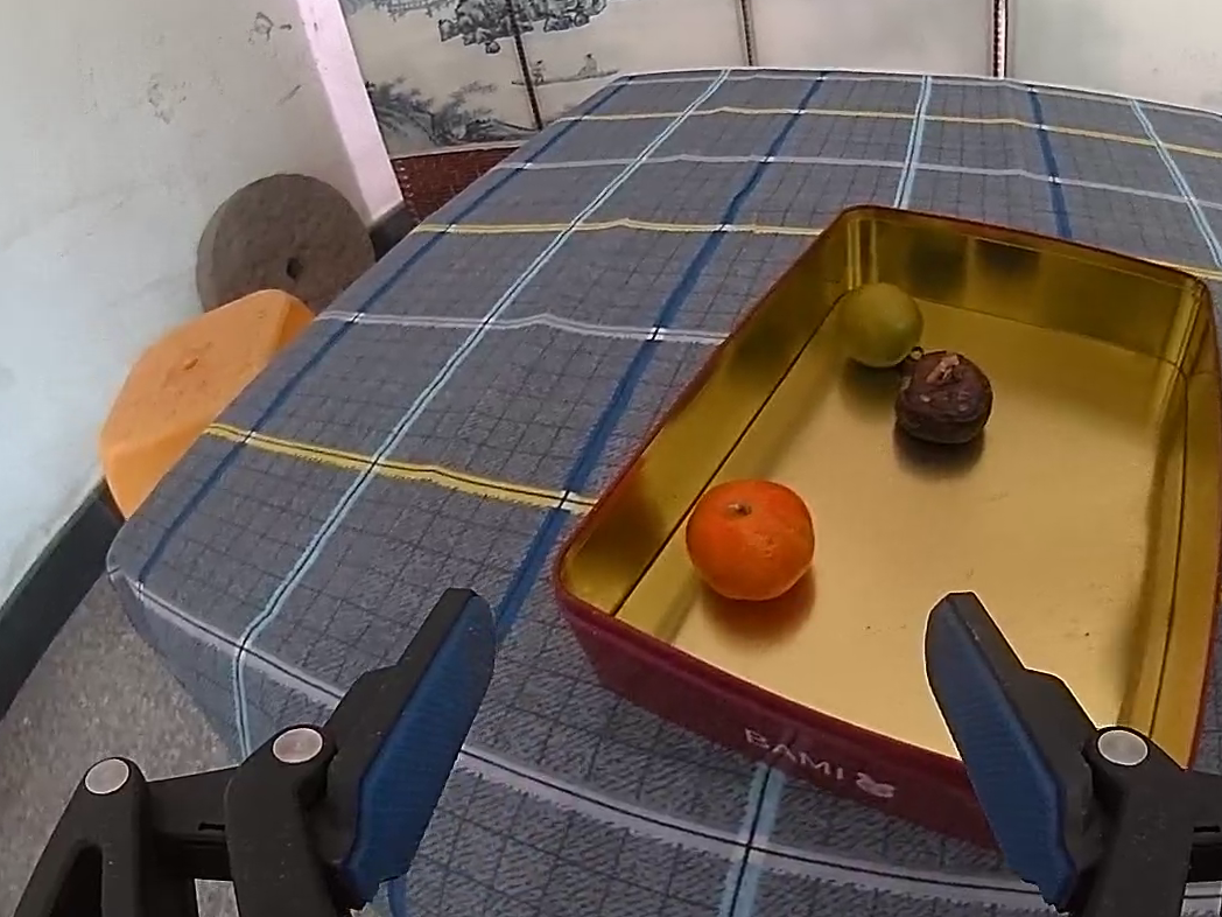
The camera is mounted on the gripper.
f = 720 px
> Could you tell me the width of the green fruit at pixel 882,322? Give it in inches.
1.4 in
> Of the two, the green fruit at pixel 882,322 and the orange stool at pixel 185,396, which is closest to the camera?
the green fruit
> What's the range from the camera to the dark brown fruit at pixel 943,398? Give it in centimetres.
26.1 cm
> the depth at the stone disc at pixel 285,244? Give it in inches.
55.7 in
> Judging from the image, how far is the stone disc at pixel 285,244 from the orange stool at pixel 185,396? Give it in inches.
34.8 in
